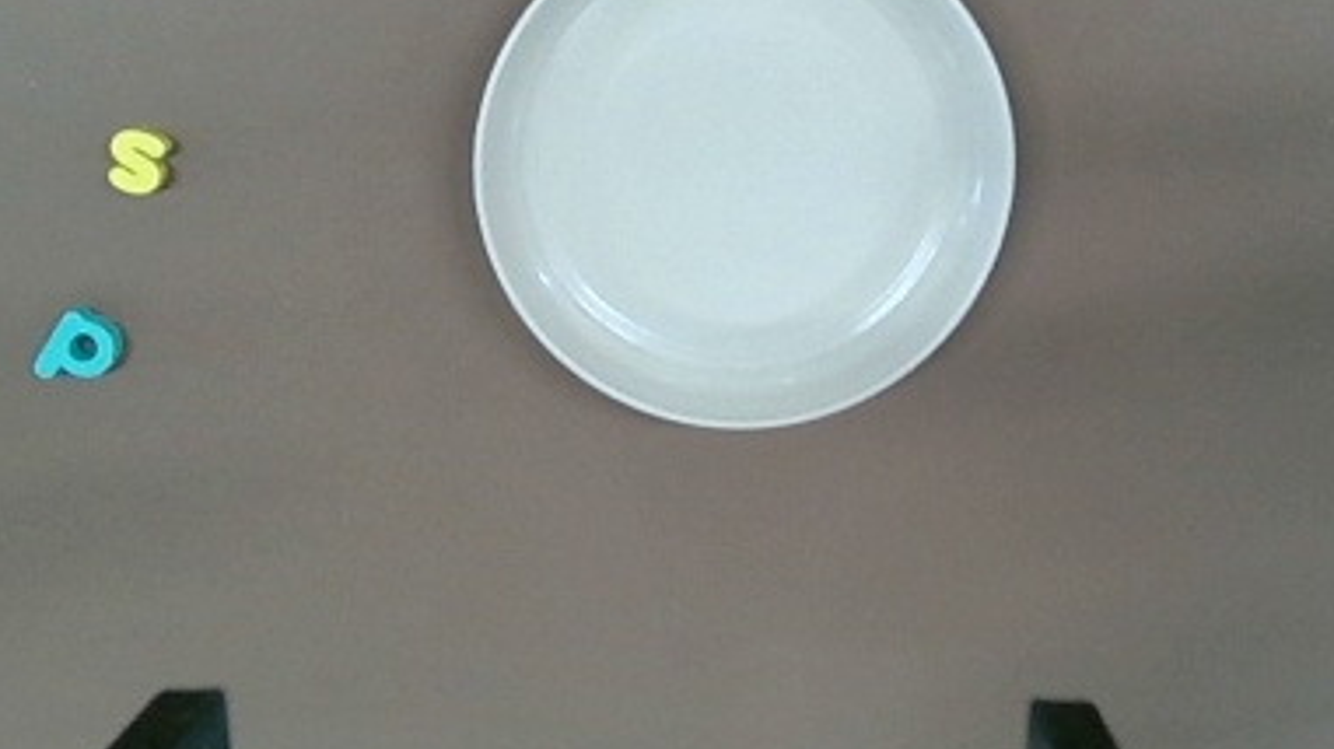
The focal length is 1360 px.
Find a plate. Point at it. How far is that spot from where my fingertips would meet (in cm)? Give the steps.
Where the fingertips would meet: at (640, 729), depth ~ 16.4 cm
Plate: at (747, 145), depth ~ 51.3 cm
Ahead = object depth - fingertip depth = 51.3 - 16.4 = 34.9 cm
Right of the fingertips ~ 1.7 cm
Down from the fingertips ~ -9.4 cm
Distance = sqrt(ahead**2 + right**2 + down**2) = sqrt(34.9**2 + 1.7**2 + (-9.4)**2) = 36.2 cm
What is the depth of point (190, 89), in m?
0.506
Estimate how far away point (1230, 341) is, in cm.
54.4
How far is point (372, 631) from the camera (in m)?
0.565
